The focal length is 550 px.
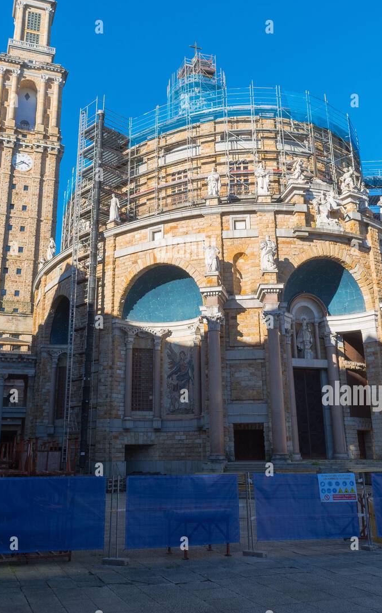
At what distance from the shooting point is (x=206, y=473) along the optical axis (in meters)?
26.3

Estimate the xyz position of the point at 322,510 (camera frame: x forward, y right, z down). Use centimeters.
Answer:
(1359, 315, 487)

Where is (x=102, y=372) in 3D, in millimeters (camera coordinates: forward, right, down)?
(31143, -4947, 3642)

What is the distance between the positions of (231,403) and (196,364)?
320 cm

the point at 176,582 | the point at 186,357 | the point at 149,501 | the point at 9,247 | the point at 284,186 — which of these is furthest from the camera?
the point at 9,247

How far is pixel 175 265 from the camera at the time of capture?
31394 millimetres

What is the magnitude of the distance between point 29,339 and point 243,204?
3324cm

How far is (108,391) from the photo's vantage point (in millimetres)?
30499

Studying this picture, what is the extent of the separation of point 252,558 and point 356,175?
1220 inches

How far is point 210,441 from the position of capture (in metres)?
27.0

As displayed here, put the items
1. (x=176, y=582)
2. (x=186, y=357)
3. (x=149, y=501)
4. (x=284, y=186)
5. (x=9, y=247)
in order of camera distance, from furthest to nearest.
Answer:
(x=9, y=247) → (x=284, y=186) → (x=186, y=357) → (x=149, y=501) → (x=176, y=582)

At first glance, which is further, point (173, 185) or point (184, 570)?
point (173, 185)

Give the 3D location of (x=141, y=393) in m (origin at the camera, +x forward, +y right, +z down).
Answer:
(31.75, -2.84, 4.89)

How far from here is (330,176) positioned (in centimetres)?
4032

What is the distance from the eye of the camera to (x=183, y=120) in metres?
41.9

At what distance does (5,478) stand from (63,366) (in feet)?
87.7

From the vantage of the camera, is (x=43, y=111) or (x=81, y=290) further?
(x=43, y=111)

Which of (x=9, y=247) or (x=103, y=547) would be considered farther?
(x=9, y=247)

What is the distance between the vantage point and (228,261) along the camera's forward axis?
30.4 m

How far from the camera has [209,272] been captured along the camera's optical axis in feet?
93.2

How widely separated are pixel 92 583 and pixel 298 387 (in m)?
23.2

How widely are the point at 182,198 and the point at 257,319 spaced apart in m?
13.9

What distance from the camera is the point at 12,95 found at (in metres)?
64.7
